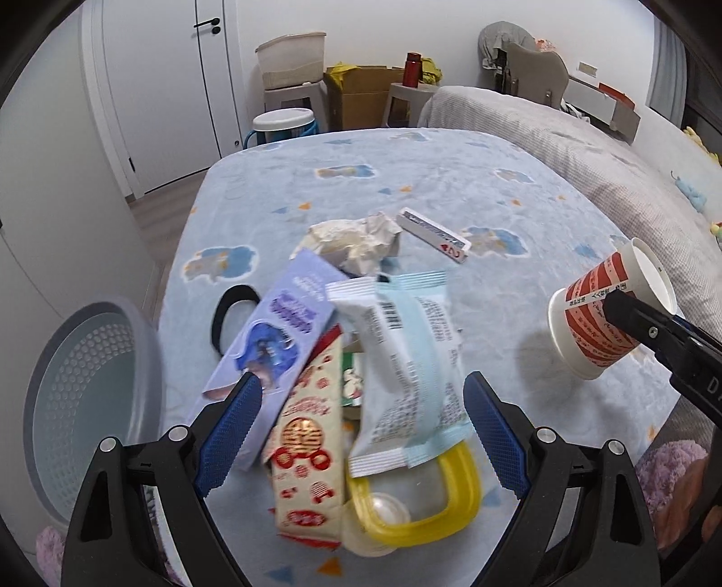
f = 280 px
1. Point to a yellow-rimmed lid. Not visible? Then just say 'absent'.
(429, 510)
2. Do you see a pale blue wrapper anywhere? Write 1 for yes and 0 for no.
1
3. the spot at pixel (147, 271) or the red-and-cream packet nearer to camera
Not visible? Then just say 'absent'.
red-and-cream packet
4. In terms of distance from the camera, does the small white box @ (436, 235) exceed the spot at pixel (234, 140)? Write 1 for yes and 0 for no. Not visible? Then just say 'absent'.
0
5. Which is closer to where the photo was taken from, the spot at pixel (318, 104) or the spot at pixel (214, 227)?
spot at pixel (214, 227)
6. Estimate the depth separation of the spot at pixel (489, 225) relative to the spot at pixel (295, 368). Measure in cm. No need to be exact. Digits only.
14
